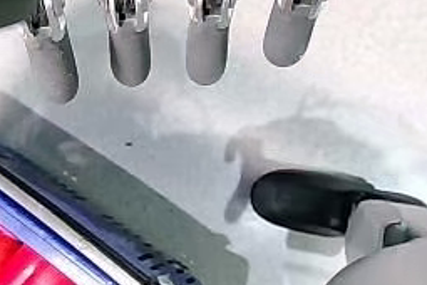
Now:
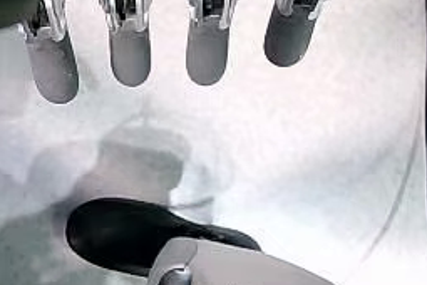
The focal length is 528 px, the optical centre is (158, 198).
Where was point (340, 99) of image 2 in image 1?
out of view
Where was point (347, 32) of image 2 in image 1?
out of view
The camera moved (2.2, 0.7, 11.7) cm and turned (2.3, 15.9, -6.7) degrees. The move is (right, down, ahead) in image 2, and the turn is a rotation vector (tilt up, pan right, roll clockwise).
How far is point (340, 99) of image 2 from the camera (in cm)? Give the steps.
Match in image 1: out of view, so can't triangulate
Depth by eye ≈ 54.9 cm
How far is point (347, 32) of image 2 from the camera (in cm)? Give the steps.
Match in image 1: out of view, so can't triangulate
Depth by eye ≈ 54.6 cm
